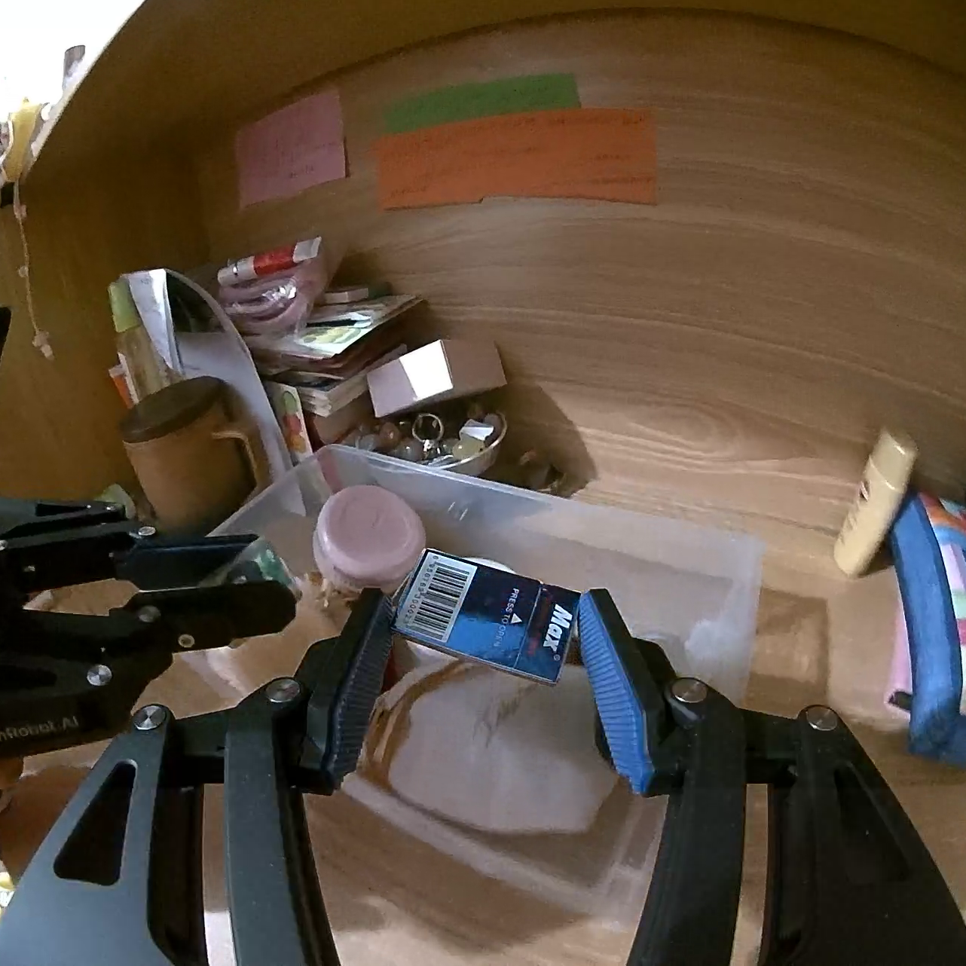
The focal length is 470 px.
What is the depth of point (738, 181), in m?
0.196
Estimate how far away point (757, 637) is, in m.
0.222
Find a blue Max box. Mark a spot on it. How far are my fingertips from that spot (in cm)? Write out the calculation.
Where the fingertips would meet: at (485, 616), depth ≈ 12.9 cm
Blue Max box: at (508, 620), depth ≈ 11.7 cm
Ahead = object depth - fingertip depth = 11.7 - 12.9 = -1.2 cm
Right of the fingertips ≈ 0.6 cm
Down from the fingertips ≈ -0.2 cm
Total distance = √(ahead² + right² + down²) = √((-1.2)² + 0.6² + (-0.2)²) = 1.4 cm
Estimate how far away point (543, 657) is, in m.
0.111
